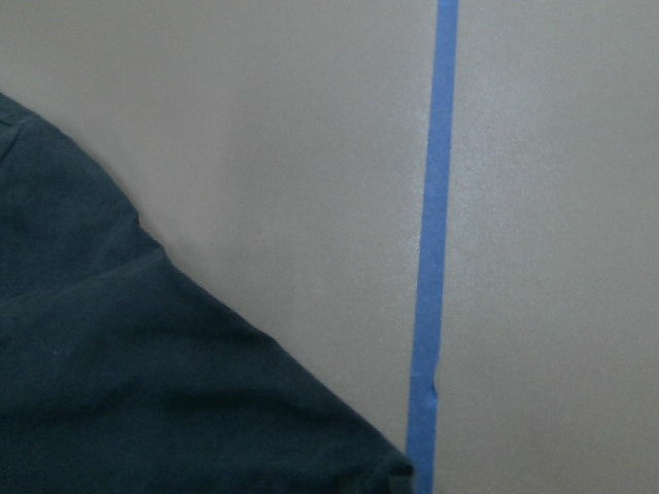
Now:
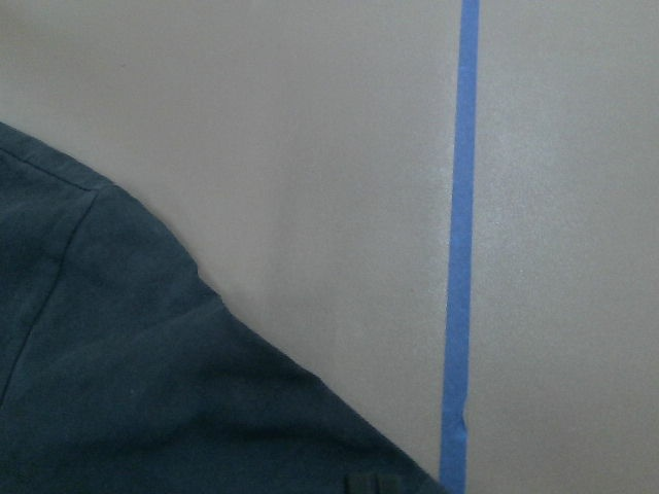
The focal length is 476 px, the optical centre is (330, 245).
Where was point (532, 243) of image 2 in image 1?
[514, 194]
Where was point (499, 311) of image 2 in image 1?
[476, 267]
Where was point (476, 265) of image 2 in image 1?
[452, 216]
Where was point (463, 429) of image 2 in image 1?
[434, 395]
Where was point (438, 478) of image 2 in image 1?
[404, 448]
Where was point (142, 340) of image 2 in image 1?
[70, 295]
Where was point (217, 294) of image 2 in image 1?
[160, 246]
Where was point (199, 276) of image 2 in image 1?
[139, 225]
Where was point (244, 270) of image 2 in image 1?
[192, 219]
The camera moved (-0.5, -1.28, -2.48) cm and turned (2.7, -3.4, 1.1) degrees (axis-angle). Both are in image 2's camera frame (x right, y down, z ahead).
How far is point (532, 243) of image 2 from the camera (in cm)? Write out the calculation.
Match in image 1: (514, 194)
Lens distortion: small
Without the rotation = (514, 194) rotated by (-2.7, 3.4, -1.1) degrees = (546, 212)
Parallax in y = 212 - 243 = -31 px
Pixels from centre = 212 - 245 = -33 px
Depth = (focal length · move down - pixels from centre · move ahead) / parallax = (476 · (-1.28) - (-33) · (-2.48)) / (-31) = (-609.28 - 81.84) / (-31) = -691.12 / (-31) = 22.3 cm
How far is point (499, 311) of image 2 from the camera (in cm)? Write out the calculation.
Match in image 1: (476, 267)
Lens distortion: small
Without the rotation = (476, 267) rotated by (-2.7, 3.4, -1.1) degrees = (509, 287)
Parallax in y = 287 - 311 = -24 px
Pixels from centre = 287 - 245 = 42 px
Depth = (focal length · move down - pixels from centre · move ahead) / parallax = (476 · (-1.28) - 42 · (-2.48)) / (-24) = (-609.28 - (-104.16)) / (-24) = -505.12 / (-24) = 21.0 cm
